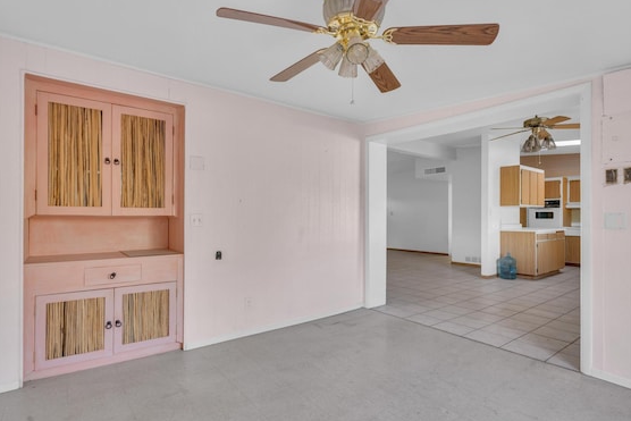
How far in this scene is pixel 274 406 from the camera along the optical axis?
2.38 metres

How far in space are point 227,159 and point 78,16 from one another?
1.62 metres

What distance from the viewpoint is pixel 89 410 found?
2364 millimetres

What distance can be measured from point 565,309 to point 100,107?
5.82 metres

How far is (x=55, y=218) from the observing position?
3281mm

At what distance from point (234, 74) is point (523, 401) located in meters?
3.44

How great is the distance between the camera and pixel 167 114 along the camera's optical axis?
3.47 m

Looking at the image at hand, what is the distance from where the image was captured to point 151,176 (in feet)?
11.1

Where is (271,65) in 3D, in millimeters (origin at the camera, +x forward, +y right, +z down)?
(2941, -357, -1205)

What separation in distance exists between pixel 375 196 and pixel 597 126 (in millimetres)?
2585

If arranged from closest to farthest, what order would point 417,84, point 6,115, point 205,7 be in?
point 205,7 < point 6,115 < point 417,84

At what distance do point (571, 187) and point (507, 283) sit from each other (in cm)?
415

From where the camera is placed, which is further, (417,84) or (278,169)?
(278,169)

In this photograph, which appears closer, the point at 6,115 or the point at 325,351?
the point at 6,115

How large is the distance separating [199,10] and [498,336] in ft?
12.9

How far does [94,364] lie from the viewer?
299cm

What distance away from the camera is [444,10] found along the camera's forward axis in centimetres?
208

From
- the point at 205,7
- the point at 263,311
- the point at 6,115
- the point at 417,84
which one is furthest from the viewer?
the point at 263,311

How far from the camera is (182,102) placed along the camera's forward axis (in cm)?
335

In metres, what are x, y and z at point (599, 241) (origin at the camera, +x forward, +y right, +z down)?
(2.80, 2.34, 0.25)

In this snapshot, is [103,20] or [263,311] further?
[263,311]

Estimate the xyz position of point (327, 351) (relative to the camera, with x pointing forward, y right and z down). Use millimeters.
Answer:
(3316, 118, 1331)

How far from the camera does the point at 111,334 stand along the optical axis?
3.04 meters
